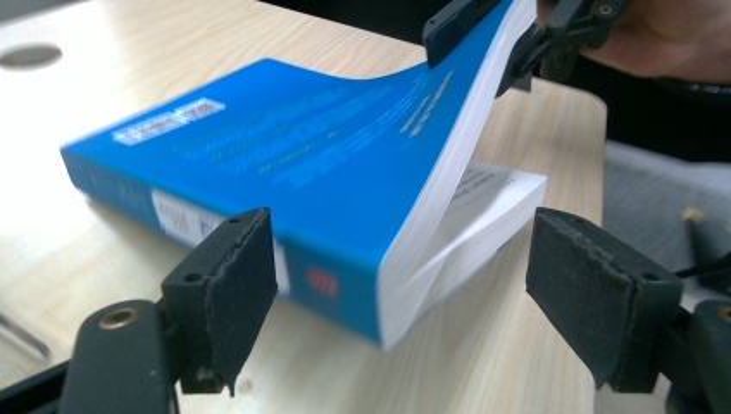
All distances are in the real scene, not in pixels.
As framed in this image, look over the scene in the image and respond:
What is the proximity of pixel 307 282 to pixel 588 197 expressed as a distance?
24.1cm

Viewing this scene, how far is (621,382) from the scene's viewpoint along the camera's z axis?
0.222 feet

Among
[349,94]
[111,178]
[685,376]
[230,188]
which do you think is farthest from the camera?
[349,94]

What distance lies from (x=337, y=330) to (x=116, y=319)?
14.2 centimetres

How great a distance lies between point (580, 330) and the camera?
0.256 feet

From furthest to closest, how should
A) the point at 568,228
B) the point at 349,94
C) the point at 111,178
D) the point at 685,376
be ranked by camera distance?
the point at 349,94
the point at 111,178
the point at 568,228
the point at 685,376

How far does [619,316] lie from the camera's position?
0.219ft

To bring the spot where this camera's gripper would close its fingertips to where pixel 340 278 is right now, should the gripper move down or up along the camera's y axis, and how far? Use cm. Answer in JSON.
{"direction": "down", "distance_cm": 1.9}

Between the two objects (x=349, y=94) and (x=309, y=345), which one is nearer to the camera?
(x=309, y=345)

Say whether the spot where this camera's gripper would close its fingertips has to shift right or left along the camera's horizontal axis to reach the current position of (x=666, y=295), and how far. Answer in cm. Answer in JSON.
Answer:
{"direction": "right", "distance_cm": 4.1}

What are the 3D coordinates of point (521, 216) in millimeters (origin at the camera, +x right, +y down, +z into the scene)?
(84, 6, 199)

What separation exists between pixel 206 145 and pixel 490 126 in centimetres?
24.5

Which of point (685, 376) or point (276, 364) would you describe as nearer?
point (685, 376)

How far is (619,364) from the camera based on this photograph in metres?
0.067

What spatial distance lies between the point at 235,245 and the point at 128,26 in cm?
47.1

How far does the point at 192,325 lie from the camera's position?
0.219 ft

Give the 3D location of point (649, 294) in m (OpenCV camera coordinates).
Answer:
(0.049, 0.015, 0.063)

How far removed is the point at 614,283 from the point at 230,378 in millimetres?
75

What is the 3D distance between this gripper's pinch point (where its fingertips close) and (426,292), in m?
0.052

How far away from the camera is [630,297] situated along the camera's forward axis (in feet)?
0.213

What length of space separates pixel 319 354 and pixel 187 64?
328 mm

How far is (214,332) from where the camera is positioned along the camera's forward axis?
0.224ft

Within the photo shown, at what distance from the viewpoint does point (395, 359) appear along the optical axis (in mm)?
187

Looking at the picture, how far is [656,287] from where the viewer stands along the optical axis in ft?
0.206

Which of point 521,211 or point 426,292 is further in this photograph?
point 521,211

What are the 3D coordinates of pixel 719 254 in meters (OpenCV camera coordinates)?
(1.034, 0.140, 1.077)

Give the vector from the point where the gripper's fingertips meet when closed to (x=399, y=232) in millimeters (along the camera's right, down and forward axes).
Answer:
(2, 3, 21)
